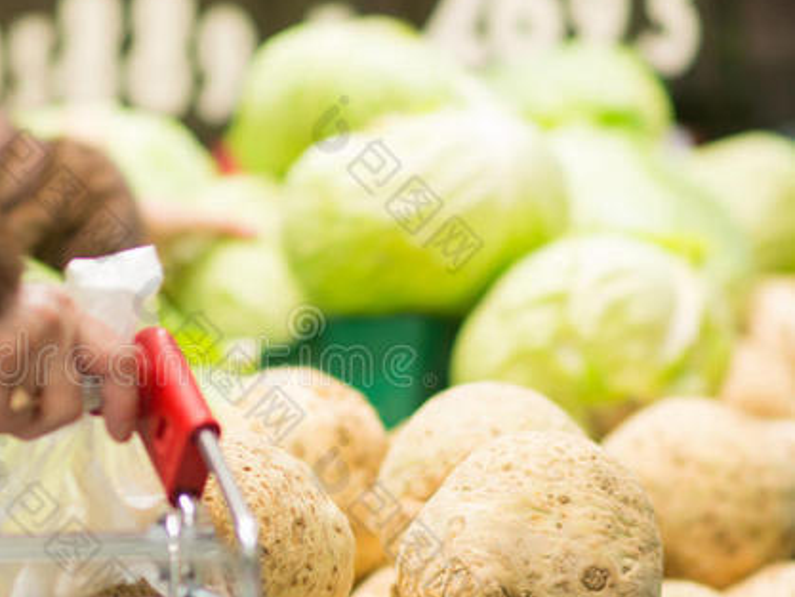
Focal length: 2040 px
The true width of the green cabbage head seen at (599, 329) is 0.23m.
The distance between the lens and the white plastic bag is 1.36m.
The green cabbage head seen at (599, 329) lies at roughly 1.73m from the camera.
